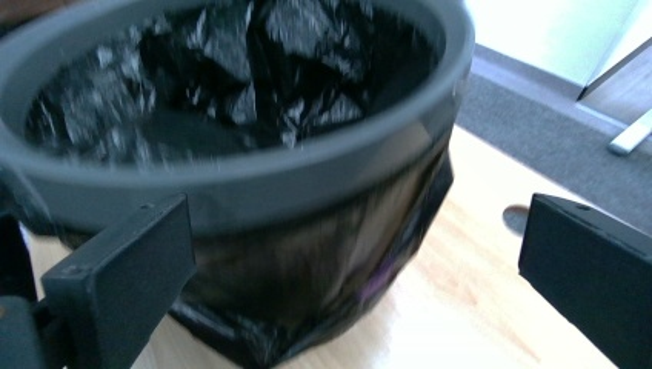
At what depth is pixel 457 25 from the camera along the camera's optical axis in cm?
18.2

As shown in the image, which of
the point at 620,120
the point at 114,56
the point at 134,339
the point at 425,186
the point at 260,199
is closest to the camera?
the point at 134,339

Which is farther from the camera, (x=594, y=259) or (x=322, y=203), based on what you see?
(x=322, y=203)

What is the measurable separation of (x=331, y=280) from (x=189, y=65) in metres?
0.21

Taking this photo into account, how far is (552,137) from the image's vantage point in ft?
4.57

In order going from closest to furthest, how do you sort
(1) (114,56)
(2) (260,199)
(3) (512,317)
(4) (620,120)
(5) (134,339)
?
(5) (134,339) → (2) (260,199) → (1) (114,56) → (3) (512,317) → (4) (620,120)

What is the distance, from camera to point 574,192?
1208 millimetres

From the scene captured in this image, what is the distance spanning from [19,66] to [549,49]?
2092 mm

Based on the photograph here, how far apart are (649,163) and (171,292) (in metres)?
1.76

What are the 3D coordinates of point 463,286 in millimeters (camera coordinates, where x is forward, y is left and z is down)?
(367, -152, 113)

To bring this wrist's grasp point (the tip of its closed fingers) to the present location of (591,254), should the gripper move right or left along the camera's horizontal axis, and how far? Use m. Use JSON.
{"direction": "right", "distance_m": 0.044}

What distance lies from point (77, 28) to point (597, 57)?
209.1cm

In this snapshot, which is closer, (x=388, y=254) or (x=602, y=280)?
(x=602, y=280)

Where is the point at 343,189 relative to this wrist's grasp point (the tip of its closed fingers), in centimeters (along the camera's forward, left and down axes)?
(1.8, 0.2, -0.4)

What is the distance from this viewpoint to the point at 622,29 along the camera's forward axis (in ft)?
4.95

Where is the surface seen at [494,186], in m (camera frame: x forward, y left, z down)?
(0.455, -0.231, 0.004)

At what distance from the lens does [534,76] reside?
1.65m

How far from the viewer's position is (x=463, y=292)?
1.191 ft

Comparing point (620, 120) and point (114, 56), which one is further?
point (620, 120)

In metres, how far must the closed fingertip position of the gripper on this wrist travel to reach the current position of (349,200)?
0.02

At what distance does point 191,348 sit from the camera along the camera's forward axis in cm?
34.0

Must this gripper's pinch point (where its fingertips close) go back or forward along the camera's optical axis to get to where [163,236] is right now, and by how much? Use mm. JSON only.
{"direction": "back", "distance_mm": 40}

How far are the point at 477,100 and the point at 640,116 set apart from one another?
67.4 centimetres

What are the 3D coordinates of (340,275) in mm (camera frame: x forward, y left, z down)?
(163, -7, 45)

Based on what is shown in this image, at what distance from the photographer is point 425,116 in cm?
14.3

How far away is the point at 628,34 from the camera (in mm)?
1611

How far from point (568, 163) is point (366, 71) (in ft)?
4.51
